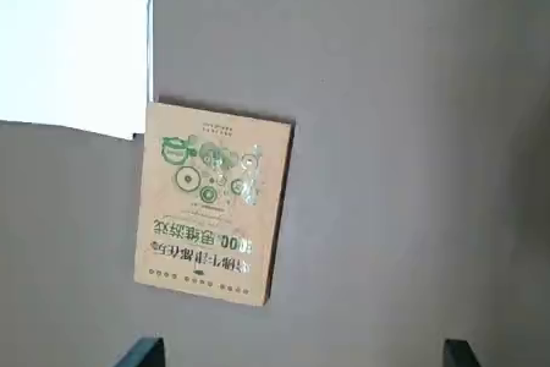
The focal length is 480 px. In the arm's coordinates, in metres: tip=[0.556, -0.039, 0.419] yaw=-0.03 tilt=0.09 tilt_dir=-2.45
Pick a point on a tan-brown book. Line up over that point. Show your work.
Tan-brown book: at (214, 166)
Where the gripper would land: (353, 171)
Error right in the image ≈ -0.165 m
Error up in the image ≈ 0.006 m
Image right, in the arm's axes = (cos(yaw), sin(yaw)) = (cos(-0.03), sin(-0.03)) = (1.000, -0.030)
Image up, in the arm's axes = (-sin(yaw), cos(yaw)) = (0.030, 1.000)
Move = error right * image right + error up * image up = -0.165 * (1.000, -0.030) + 0.006 * (0.030, 1.000) = (-0.165, 0.011) m
New position = tip + move = (0.556, -0.039) + (-0.165, 0.011) = (0.391, -0.028) m
Length of the move = sqrt((-0.165)^2 + 0.011^2) = 0.165 m
Lined up already (within 0.02 m)? 0.165 >= 0.02, so no
